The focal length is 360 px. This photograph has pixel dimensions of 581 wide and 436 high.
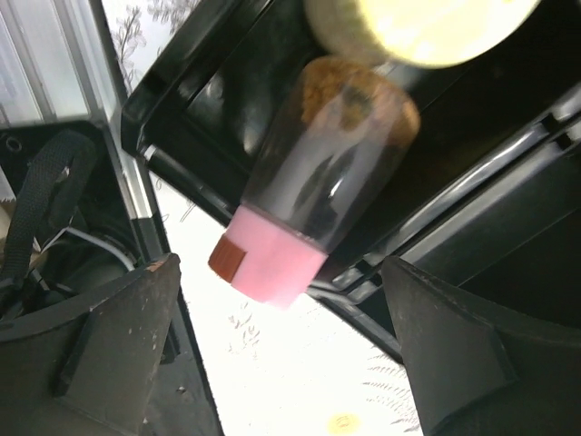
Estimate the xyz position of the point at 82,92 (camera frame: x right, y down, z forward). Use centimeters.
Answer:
(-11.6, -7.5, 20.4)

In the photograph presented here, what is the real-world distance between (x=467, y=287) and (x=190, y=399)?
0.25 metres

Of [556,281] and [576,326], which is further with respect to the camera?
[556,281]

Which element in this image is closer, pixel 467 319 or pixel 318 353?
pixel 467 319

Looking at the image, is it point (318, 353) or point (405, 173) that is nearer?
point (405, 173)

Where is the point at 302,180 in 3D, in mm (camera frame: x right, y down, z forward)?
(8, -17, 150)

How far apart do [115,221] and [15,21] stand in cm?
12.1

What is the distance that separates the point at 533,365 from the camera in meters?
0.06

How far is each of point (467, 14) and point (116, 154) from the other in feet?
0.66

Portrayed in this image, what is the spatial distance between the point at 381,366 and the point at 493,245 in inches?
5.32

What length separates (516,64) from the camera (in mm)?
156

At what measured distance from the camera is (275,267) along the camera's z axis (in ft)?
0.49

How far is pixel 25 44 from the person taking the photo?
193 mm

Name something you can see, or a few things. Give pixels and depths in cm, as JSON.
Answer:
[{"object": "yellow lid", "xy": [422, 27], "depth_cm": 8.8}, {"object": "pink-lidded shaker", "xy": [313, 204], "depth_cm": 15.1}]

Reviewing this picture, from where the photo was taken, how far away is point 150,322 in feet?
0.39

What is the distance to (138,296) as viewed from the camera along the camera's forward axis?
0.11 metres

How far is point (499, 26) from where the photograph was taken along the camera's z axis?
3.43 inches

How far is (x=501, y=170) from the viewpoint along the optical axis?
0.14 m
